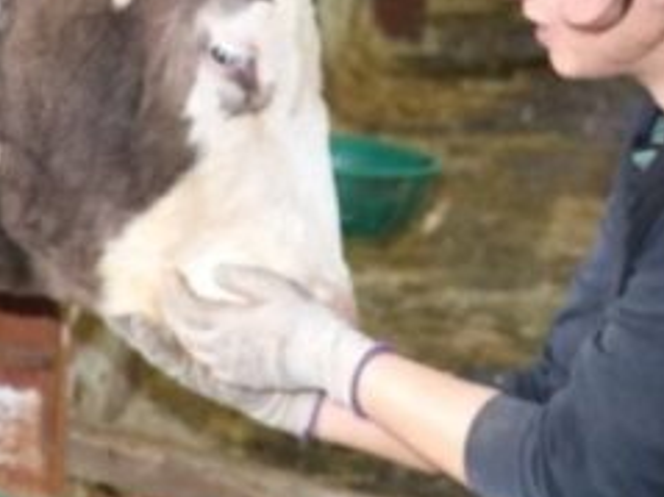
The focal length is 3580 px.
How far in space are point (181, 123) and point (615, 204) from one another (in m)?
0.55

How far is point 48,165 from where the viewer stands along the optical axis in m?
4.26

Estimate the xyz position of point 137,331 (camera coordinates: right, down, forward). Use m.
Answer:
(-0.24, 0.10, 4.34)

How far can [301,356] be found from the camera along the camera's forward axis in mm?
3814

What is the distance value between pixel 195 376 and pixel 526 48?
7187 mm

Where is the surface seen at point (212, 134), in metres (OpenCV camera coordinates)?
(-0.14, -0.13, 4.21)

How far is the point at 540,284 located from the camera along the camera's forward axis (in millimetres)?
8346

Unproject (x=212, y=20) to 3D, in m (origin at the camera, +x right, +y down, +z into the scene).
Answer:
(-0.14, -0.26, 4.17)

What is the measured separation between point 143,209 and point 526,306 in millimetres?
3923

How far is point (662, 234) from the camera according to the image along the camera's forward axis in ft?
11.6

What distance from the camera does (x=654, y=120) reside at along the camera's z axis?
3985 mm

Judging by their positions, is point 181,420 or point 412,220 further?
point 412,220

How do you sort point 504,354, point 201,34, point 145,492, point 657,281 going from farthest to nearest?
1. point 504,354
2. point 145,492
3. point 201,34
4. point 657,281

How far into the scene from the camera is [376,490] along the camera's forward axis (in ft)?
21.7

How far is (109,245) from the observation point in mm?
4280

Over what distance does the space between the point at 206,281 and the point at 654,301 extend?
87cm

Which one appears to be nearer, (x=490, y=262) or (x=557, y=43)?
(x=557, y=43)

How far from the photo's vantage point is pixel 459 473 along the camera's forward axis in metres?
3.66

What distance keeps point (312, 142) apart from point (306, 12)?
0.51ft

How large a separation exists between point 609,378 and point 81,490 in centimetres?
272

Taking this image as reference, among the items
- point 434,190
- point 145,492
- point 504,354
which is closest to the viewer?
point 145,492

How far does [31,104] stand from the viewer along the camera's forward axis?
422 centimetres
